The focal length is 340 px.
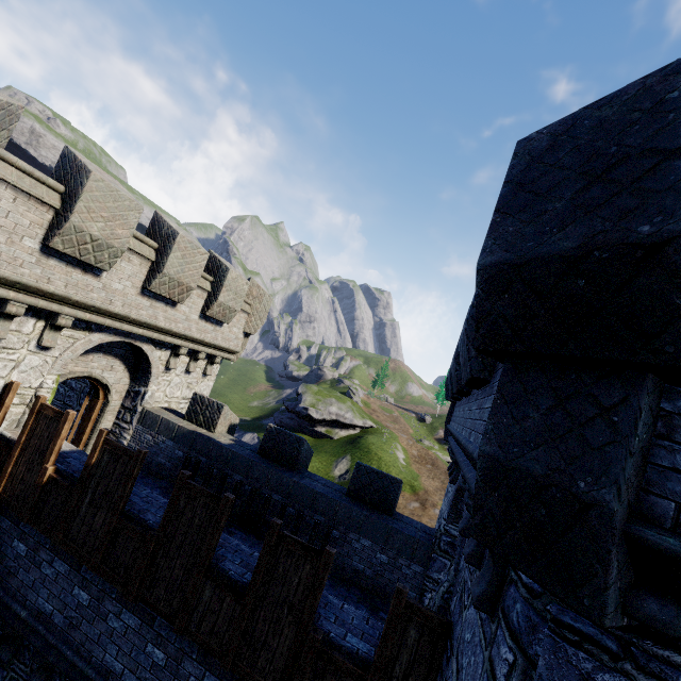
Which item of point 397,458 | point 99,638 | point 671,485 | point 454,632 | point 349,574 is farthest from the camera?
point 397,458

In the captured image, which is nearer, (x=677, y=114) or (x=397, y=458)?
(x=677, y=114)

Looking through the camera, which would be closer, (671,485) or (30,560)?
(671,485)

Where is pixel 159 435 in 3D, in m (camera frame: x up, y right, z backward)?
(-3.02, -5.75, -10.79)

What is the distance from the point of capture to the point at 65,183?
285 inches

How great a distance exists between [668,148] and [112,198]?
30.3 ft

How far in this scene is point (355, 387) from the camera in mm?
72250

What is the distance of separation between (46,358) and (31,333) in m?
0.72

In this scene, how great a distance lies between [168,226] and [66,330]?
3.77m

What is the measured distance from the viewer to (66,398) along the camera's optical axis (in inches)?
559

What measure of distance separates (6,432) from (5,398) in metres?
0.90

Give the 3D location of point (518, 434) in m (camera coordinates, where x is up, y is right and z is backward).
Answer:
(-0.64, 1.21, -2.32)

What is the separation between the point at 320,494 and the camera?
29.8ft

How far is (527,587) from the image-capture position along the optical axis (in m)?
2.59

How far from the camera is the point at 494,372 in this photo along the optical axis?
421 centimetres

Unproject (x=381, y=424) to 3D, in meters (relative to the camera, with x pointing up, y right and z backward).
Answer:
(-14.28, 7.00, -58.22)

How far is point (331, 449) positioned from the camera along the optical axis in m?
46.6

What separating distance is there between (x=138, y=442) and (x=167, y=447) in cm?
113

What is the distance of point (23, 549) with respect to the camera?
6852mm

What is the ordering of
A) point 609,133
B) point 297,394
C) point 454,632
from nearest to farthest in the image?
1. point 609,133
2. point 454,632
3. point 297,394

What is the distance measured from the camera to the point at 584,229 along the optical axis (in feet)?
6.77

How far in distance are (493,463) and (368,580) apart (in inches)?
306

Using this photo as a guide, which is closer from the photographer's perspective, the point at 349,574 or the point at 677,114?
the point at 677,114
